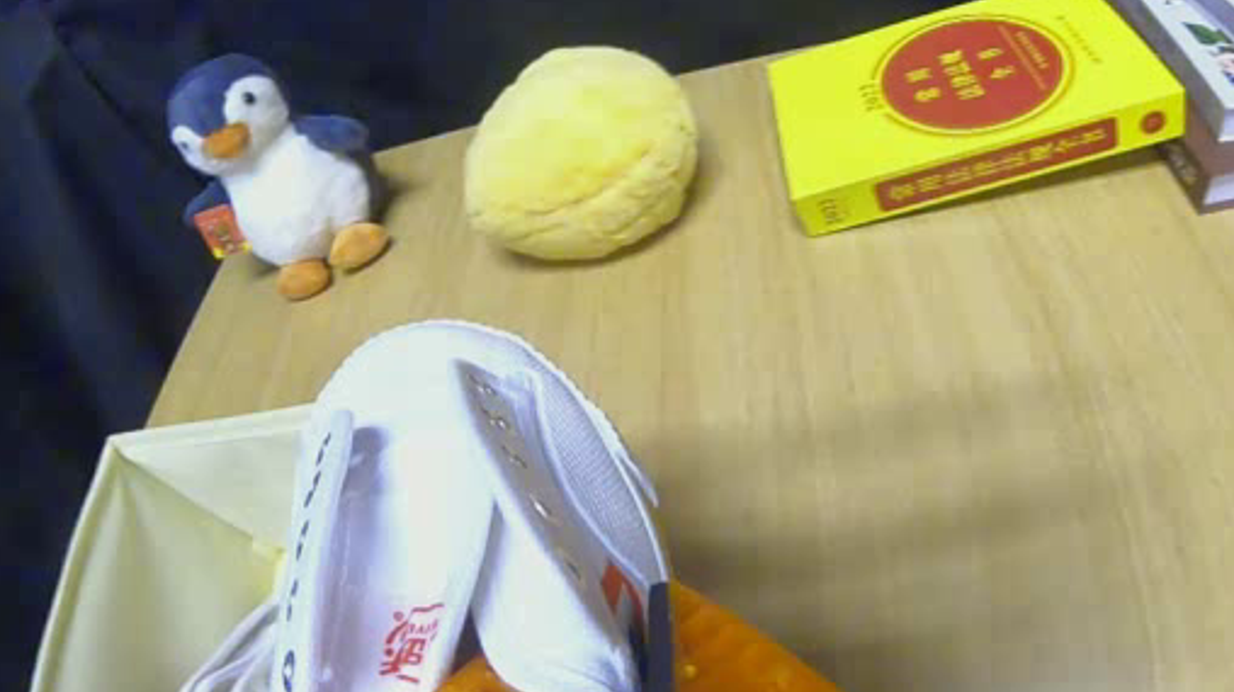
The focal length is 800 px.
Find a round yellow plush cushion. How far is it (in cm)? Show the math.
Location: (586, 142)
Edges: (470, 152), (695, 152)
Size in the image = 695 - 470 = 225 px
Actual size: about 14.6 cm
Distance = focal length * actual size / size in the image = 800 * 14.6 / 225 = 51.9 cm
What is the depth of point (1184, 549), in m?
0.289
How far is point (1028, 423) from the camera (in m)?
0.368
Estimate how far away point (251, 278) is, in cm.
66.5
